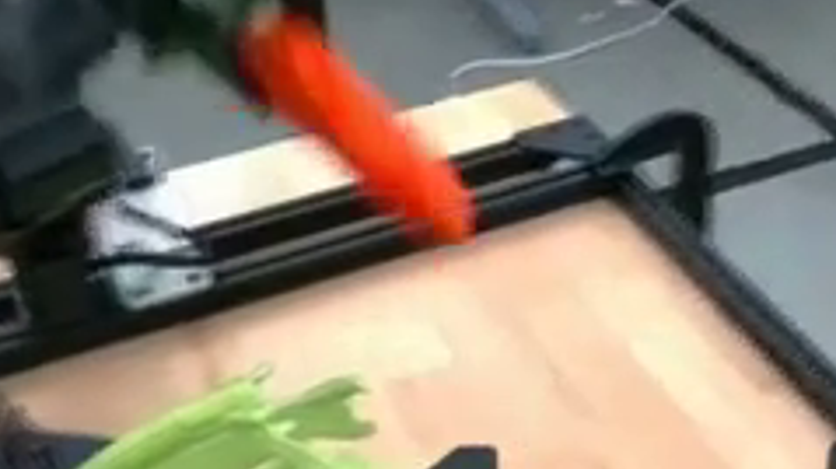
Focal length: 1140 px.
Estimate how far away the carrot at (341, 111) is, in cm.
48.8
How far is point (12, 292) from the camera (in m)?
0.707
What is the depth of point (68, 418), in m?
0.647
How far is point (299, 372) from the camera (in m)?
0.670
